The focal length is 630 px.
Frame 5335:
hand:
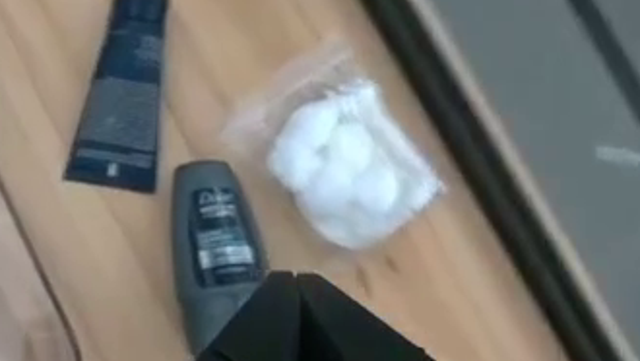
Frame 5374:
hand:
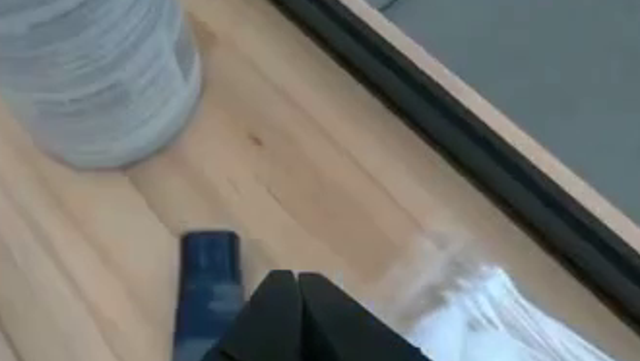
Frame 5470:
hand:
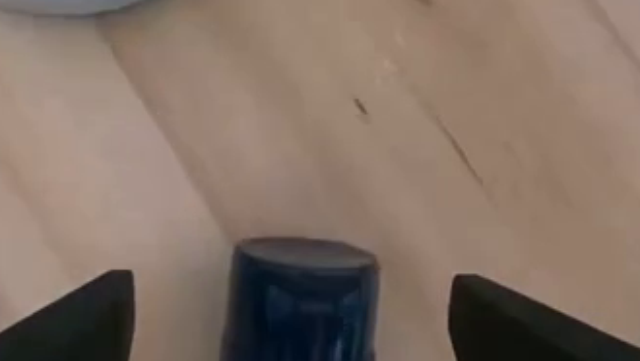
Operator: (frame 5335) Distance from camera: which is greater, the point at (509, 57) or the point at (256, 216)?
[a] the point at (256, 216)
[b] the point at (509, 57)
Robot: [b] the point at (509, 57)
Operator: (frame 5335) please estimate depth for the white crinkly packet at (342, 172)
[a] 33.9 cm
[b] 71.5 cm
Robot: [a] 33.9 cm
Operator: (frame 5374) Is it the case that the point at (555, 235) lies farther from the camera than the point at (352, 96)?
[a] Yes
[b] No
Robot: [b] No
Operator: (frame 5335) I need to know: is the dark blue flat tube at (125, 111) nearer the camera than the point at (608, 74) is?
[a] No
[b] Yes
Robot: [b] Yes
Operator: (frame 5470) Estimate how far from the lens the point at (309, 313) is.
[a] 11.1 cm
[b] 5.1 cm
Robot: [a] 11.1 cm
